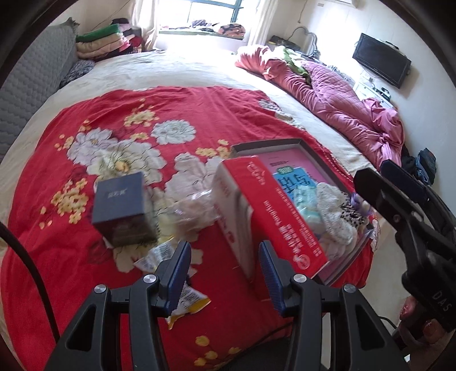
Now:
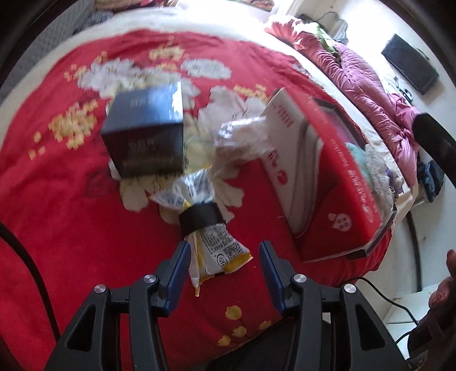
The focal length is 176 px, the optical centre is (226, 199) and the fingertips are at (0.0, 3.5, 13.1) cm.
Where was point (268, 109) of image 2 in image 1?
[213, 181]
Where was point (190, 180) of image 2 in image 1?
[158, 250]
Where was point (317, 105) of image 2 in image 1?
[258, 165]
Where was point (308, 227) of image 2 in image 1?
[254, 276]
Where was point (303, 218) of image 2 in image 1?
[250, 268]
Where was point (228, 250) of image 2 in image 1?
[188, 298]
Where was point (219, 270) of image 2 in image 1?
[185, 311]
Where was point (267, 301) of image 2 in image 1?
[231, 331]
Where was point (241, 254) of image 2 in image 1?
[200, 300]
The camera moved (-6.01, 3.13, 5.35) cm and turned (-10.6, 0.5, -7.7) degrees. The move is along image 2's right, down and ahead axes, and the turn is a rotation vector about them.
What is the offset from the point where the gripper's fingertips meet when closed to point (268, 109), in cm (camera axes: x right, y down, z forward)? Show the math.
Same point in image 1: (213, 181)
Lens distortion: too large to triangulate
Estimated depth ≈ 17.4 cm
Right of the camera ≈ 4.8 cm
Down from the camera ≈ -10.1 cm
Offset = (right, down, depth) - fingertips = (4.8, -10.1, 17.4) - (0.0, 3.5, 13.1) = (4.8, -13.6, 4.3) cm
Between the fingers? no
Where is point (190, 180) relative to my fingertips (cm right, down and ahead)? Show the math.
Same point in image 1: (158, 250)
Lens distortion: too large to triangulate
Estimated depth ≈ 15.3 cm
Right of the camera = (x - centre x) × depth / focal length = (190 - 226) × 15.3 / 176 = -3.1 cm
Down from the camera = (y - centre y) × depth / focal length = (180 - 199) × 15.3 / 176 = -1.7 cm
Offset = (right, down, depth) - fingertips = (-3.1, -1.7, 15.3) - (0.0, 3.5, 13.1) = (-3.1, -5.2, 2.2) cm
Between the fingers? no
